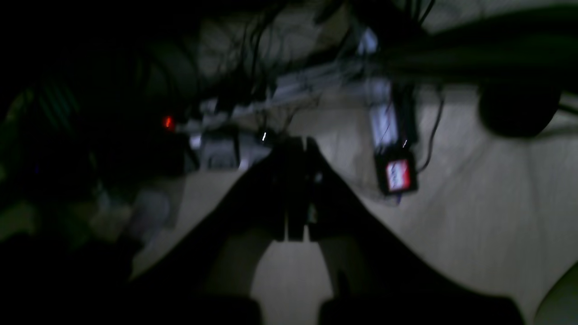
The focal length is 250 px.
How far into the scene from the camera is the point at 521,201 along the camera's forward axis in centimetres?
46.8

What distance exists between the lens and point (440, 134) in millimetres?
436

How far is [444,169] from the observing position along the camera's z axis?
455 mm

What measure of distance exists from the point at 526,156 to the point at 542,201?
0.105 meters

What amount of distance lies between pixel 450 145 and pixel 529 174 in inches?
6.51

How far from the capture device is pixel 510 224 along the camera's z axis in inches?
18.98

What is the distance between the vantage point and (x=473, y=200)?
18.58 inches

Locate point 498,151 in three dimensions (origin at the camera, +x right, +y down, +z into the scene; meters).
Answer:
(0.372, -0.025, 0.441)

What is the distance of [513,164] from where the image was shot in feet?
1.468

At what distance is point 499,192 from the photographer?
46.6cm

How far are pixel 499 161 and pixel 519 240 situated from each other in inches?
7.24

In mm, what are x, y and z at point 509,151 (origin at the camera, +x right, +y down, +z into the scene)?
(391, -24, 441)

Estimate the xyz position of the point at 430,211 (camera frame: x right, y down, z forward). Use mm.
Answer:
(268, 91, 481)

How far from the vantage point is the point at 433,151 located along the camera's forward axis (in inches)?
17.52

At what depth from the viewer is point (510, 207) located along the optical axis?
47.3 centimetres
